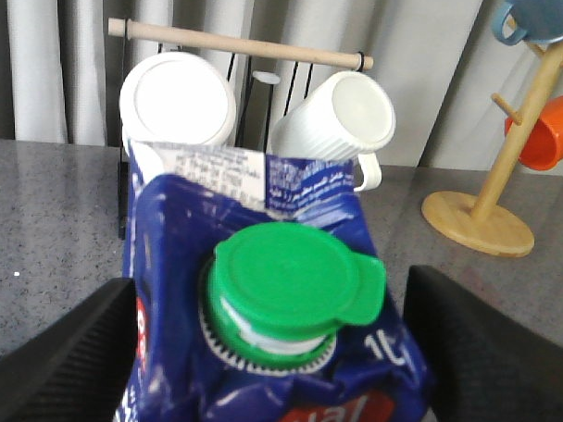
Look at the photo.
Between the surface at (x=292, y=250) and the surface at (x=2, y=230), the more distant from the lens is the surface at (x=2, y=230).
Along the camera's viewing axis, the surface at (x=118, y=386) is 9.7 cm out.
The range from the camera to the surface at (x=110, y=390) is 9.3 cm.
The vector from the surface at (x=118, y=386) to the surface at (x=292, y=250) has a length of 4.6 cm.
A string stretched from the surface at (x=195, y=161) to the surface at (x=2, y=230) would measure 34.5 cm.
